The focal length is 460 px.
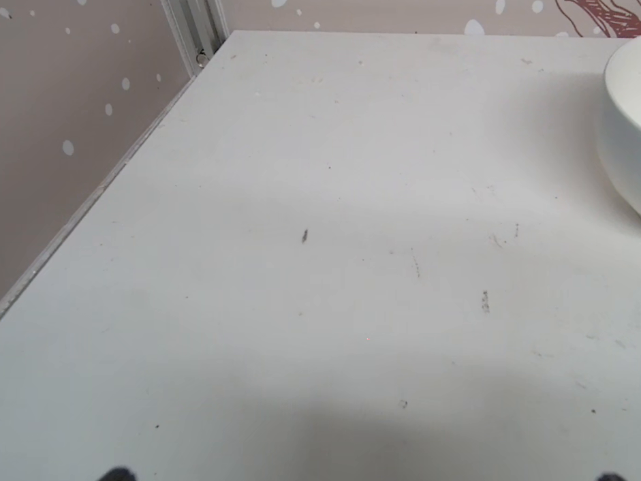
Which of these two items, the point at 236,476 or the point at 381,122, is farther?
the point at 381,122

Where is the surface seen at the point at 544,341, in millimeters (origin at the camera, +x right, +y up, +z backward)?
(98, -41, -191)

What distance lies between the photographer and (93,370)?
22.4 cm

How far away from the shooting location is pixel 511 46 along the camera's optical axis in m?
0.350

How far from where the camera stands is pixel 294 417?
191 millimetres

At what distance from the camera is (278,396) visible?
0.199 m

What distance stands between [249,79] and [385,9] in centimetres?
14.8

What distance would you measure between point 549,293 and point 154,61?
1.274 feet

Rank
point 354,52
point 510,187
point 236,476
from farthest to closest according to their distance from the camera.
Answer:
point 354,52 > point 510,187 > point 236,476

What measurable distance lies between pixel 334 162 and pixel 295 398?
14.5 centimetres

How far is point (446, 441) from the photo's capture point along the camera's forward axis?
0.174m

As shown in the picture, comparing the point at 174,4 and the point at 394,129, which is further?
the point at 174,4

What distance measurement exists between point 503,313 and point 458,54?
0.750 feet

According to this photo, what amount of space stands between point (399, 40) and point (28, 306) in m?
0.317

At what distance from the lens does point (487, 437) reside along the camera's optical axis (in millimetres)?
172

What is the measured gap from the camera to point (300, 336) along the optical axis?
8.47 inches

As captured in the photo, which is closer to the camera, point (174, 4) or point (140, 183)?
point (140, 183)

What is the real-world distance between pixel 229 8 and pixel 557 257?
1.288 feet

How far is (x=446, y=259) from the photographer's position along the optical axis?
22.8cm

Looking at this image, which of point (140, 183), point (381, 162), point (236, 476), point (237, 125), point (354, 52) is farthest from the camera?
point (354, 52)

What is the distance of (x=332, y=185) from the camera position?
0.278 metres

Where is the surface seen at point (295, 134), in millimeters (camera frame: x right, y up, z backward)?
(-15, 69, -318)

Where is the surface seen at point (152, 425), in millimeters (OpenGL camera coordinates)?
(-69, -72, -201)
